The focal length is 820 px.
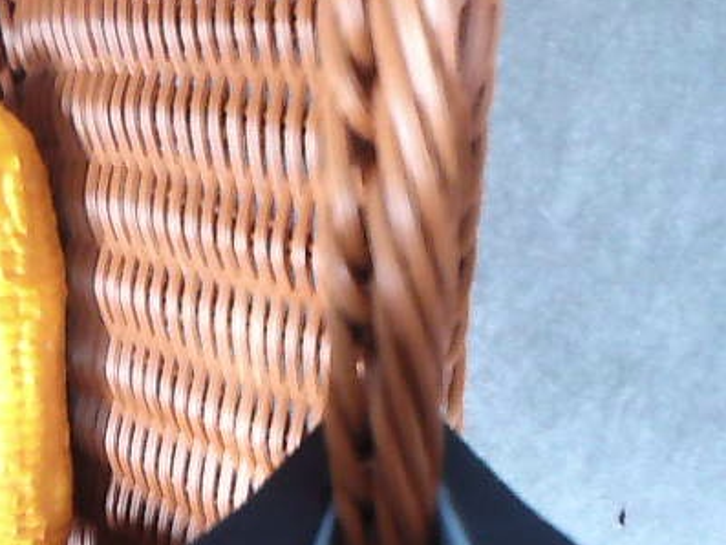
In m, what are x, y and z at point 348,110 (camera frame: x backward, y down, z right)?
(-0.093, -0.018, -0.002)

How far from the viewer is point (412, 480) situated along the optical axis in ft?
0.323

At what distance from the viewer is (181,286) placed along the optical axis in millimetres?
186

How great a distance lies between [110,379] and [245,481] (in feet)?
0.161

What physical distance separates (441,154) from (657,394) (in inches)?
8.38

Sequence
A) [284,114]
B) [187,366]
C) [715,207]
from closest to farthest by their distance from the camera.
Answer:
[284,114], [187,366], [715,207]

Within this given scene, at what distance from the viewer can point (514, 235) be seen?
0.282 meters

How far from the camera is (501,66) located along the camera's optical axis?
0.906 ft

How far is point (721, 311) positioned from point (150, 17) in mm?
195

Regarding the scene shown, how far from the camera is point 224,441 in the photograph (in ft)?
0.601

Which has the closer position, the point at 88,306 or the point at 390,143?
the point at 390,143

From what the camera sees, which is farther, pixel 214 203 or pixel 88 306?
pixel 88 306

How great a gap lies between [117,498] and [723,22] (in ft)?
0.734

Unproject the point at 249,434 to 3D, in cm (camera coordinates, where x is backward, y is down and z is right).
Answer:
(-17.8, 3.5, -2.4)

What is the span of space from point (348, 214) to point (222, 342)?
9.3cm

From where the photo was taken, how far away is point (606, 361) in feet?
0.912

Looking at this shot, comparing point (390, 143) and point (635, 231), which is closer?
point (390, 143)

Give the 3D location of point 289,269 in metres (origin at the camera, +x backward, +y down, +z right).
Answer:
(-0.166, -0.001, -0.015)

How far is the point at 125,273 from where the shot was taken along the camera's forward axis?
0.198 m

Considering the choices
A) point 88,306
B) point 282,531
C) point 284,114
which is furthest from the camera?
point 88,306

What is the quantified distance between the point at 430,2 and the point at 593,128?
198mm

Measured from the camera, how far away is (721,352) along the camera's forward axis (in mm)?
266

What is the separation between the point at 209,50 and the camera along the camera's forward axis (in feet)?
0.570
